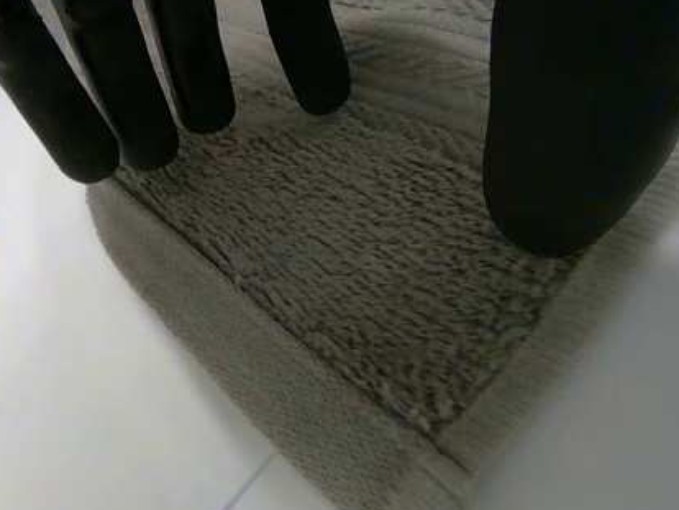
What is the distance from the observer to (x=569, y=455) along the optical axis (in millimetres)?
104

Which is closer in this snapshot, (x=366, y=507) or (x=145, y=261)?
(x=366, y=507)

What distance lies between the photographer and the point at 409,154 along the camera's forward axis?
15.2 centimetres

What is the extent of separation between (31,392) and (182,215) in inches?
2.72

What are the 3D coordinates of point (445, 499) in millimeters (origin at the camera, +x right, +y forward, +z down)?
(17, 107, 39)

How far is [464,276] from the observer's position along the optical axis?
0.129 m

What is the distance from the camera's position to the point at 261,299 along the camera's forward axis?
5.80 inches

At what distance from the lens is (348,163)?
0.159m

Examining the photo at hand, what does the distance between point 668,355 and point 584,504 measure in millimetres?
26

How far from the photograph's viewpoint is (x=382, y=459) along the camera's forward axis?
114 millimetres

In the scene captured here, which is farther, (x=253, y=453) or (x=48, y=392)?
(x=48, y=392)

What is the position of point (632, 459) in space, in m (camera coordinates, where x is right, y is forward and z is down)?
(0.042, 0.100, 0.030)

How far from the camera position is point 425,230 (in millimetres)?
139

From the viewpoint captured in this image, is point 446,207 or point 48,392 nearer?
point 446,207

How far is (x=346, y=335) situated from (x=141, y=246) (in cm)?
7.8

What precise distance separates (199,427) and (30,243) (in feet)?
0.415

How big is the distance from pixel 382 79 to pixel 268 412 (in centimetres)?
8.9

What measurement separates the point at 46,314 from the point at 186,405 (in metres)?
0.079

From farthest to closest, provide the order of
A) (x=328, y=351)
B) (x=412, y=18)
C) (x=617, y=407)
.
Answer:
(x=412, y=18) → (x=328, y=351) → (x=617, y=407)

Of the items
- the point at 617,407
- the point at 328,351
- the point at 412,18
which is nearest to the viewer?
the point at 617,407

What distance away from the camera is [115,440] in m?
0.154

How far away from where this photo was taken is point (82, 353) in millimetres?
178

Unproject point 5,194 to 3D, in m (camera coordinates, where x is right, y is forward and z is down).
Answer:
(-0.145, 0.265, -0.026)
